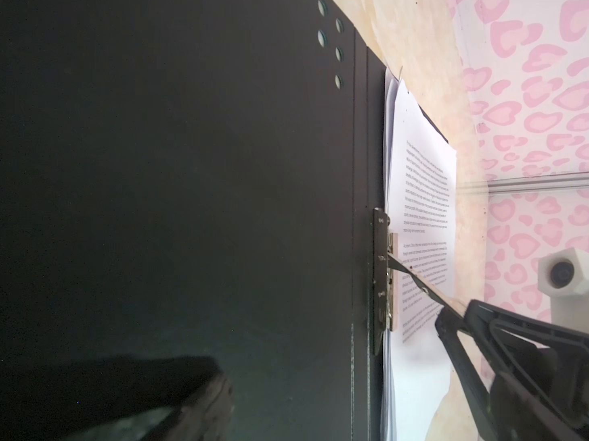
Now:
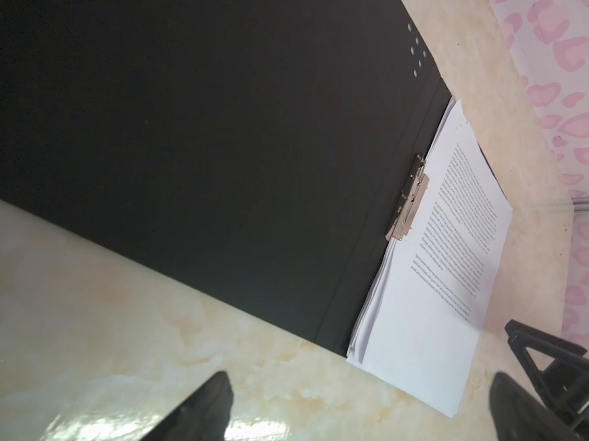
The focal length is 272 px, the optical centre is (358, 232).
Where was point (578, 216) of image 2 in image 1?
[491, 198]
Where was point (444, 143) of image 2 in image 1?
[408, 132]
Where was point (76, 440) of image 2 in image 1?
out of view
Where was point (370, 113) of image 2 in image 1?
[328, 85]
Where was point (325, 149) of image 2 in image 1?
[261, 153]
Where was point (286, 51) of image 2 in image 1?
out of view
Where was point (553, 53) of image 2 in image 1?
[490, 34]
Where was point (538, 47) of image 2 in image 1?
[477, 25]
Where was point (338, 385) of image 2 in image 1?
out of view
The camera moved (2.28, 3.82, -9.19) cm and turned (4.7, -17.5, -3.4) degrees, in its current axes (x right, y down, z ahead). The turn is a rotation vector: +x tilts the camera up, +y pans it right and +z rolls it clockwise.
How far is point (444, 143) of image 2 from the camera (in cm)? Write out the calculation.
Match in image 1: (408, 132)
Lens distortion: small, but non-square pixels can throw off triangulation
Depth ≈ 32.2 cm
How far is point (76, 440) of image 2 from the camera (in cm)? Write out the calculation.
Match in image 1: out of view, so can't triangulate
Depth ≈ 12.1 cm
